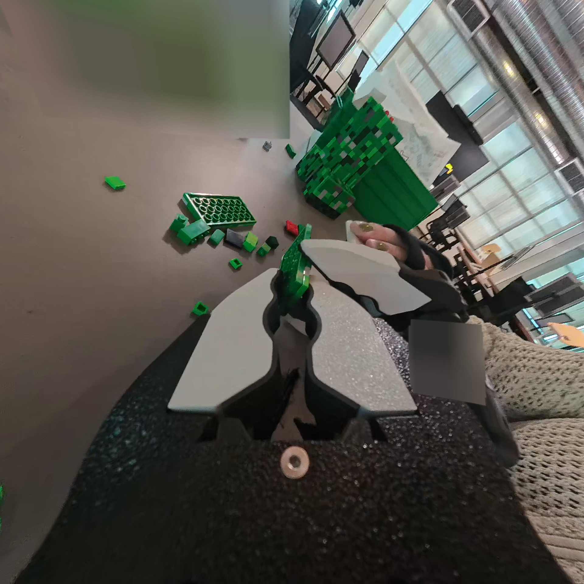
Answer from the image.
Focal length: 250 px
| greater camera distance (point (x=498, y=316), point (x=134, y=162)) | Point (x=498, y=316). |
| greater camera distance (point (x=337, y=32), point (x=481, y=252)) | Point (x=481, y=252). |
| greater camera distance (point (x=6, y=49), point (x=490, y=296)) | Point (x=490, y=296). |
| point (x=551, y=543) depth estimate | 0.21 meters. |
